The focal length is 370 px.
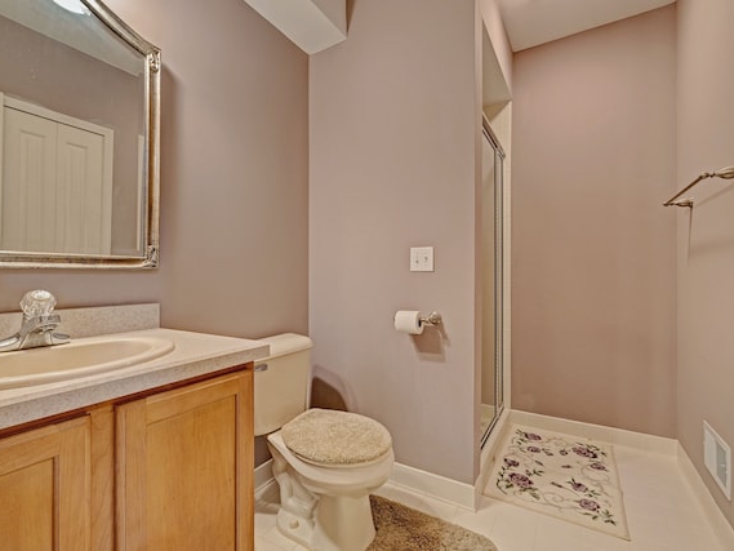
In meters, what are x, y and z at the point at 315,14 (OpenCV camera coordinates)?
(-0.25, -1.24, 1.75)

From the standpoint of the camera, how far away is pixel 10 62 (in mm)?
996

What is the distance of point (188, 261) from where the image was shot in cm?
143

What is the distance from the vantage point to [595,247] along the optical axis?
2337 mm

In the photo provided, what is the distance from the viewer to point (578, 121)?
238 centimetres

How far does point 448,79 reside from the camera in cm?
168

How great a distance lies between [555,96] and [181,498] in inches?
112

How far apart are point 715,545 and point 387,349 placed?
1460 millimetres

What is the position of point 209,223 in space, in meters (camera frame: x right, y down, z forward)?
(-0.65, -0.21, 1.50)

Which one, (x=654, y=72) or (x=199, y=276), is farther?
(x=654, y=72)

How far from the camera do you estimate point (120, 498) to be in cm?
72

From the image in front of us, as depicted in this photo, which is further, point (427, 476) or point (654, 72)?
point (654, 72)

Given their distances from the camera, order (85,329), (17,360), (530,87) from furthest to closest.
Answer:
(530,87)
(85,329)
(17,360)

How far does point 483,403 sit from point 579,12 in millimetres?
2321

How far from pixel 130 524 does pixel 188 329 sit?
78 centimetres

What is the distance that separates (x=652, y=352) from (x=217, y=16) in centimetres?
284

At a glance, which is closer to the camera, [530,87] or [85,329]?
[85,329]

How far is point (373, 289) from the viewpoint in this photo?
187cm

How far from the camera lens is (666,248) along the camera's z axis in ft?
7.10

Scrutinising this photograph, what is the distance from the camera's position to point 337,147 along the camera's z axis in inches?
77.0

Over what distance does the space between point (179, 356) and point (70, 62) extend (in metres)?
1.01

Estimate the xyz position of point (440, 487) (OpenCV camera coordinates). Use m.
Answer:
(0.33, 0.97, 1.69)

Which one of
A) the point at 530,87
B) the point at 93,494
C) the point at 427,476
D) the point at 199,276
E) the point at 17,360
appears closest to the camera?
the point at 93,494
